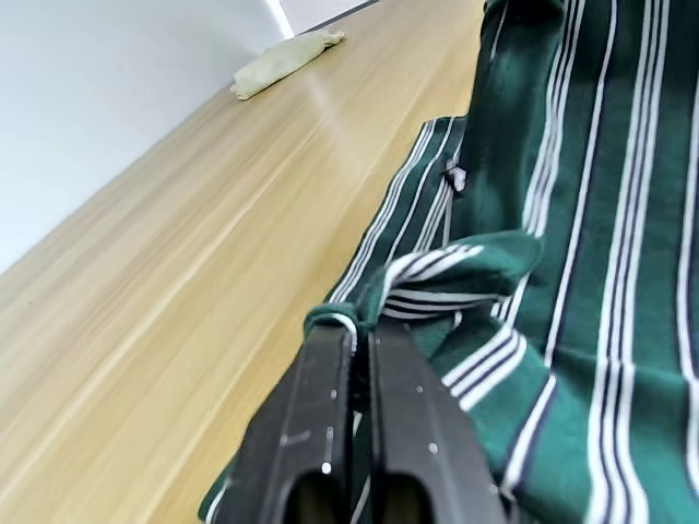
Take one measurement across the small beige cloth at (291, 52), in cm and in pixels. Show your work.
Real size ≈ 20.7 cm
Opposite edges: (230, 89), (329, 31)
Size in the image = √((329 - 230)² + (89 - 31)²) = 115 px
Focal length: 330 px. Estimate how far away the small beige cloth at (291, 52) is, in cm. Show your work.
Depth = focal length · real size / size in the image = 330 · 20.7 / 115 = 59.4 cm
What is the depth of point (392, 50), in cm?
45.3
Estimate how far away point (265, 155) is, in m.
0.405
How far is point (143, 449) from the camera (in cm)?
18.4
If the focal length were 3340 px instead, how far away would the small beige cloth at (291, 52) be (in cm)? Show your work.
Depth = focal length · real size / size in the image = 3340 · 20.7 / 115 = 601.2 cm
